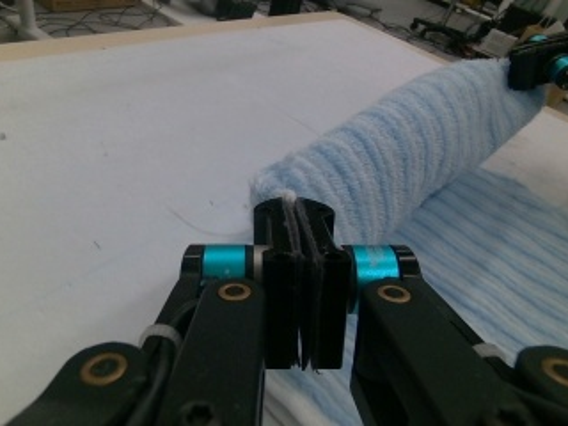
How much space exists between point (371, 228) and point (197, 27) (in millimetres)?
342

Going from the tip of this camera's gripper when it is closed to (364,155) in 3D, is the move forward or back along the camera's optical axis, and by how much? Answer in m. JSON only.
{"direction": "forward", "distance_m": 0.067}

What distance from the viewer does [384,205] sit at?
0.614 ft

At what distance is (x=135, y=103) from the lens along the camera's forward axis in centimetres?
27.1

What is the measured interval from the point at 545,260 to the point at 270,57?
29.9 cm

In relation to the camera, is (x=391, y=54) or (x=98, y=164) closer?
(x=98, y=164)

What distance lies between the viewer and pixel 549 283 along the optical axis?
24.1cm

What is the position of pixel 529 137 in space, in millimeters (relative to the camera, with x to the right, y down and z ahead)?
(249, -77, 412)

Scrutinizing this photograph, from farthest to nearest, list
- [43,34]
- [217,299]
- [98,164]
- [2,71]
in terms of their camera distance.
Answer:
1. [43,34]
2. [2,71]
3. [98,164]
4. [217,299]

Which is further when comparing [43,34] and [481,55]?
[481,55]

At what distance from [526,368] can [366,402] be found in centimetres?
2.8

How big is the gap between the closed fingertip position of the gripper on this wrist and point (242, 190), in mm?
120

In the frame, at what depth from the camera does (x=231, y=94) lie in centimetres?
31.7

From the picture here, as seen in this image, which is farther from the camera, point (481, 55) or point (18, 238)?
point (481, 55)

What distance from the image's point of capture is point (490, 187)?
31.2 centimetres

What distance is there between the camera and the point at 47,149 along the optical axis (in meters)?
0.210

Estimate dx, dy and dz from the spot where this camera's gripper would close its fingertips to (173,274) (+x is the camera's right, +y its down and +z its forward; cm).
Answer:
(-5.1, 2.1, 5.9)

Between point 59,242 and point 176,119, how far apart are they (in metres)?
0.131

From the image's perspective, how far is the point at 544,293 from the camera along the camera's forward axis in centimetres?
23.3

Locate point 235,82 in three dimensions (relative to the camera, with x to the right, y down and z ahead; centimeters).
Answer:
(-4.3, -11.5, 33.6)

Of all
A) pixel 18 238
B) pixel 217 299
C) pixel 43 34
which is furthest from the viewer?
pixel 43 34

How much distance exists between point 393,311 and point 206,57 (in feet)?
1.143

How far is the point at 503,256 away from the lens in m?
0.249

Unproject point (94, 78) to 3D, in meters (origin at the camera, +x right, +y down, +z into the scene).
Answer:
(-0.144, -0.102, 0.281)

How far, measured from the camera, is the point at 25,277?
15.1 cm

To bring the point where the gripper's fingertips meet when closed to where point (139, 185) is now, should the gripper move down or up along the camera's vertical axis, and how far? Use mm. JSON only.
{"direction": "up", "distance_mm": 23}

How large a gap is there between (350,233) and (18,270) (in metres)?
0.143
